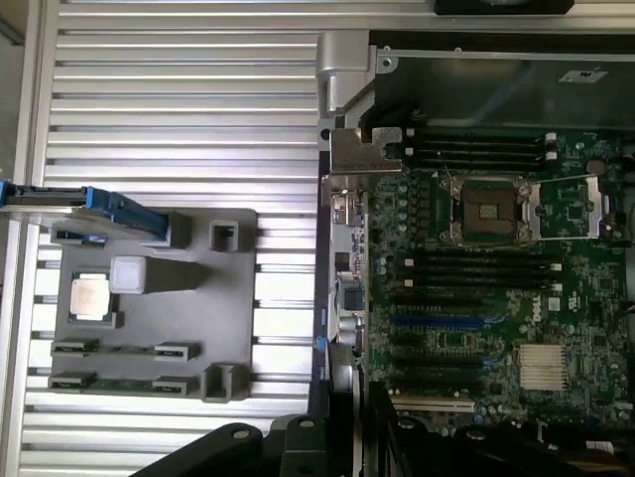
Report the depth value at the motherboard @ x=476, y=299. Answer in centimetres. Answer in JSON.
Answer:
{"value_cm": 40.1}
What's the depth of pixel x=616, y=244 in this frame in centimetres? Answer in JSON.
Answer:
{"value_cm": 40.2}
Can you tell how far pixel x=610, y=374 is from the camera in centimetres? Answer in JSON.
Answer:
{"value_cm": 39.1}
